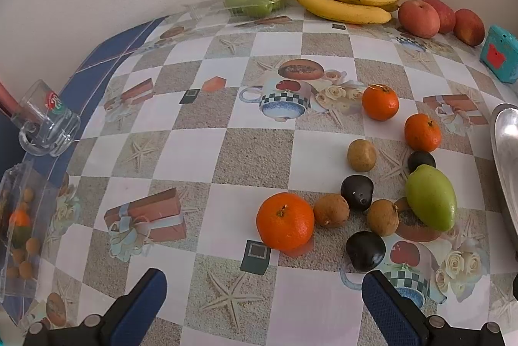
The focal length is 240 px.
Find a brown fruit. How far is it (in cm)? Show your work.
Location: (331, 210)
Edges: (331, 193), (331, 227)
Size in pixels = 227 - 193 = 34 px
Actual size ~ 2.4 cm
Distance = focal length * actual size / size in pixels = 240 * 2.4 / 34 = 16.9 cm
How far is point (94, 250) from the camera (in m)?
0.20
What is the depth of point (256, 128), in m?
0.22
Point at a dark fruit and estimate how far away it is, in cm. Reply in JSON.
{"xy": [365, 249], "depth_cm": 14.3}
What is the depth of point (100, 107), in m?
0.29
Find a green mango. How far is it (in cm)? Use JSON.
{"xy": [429, 191], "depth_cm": 13.7}
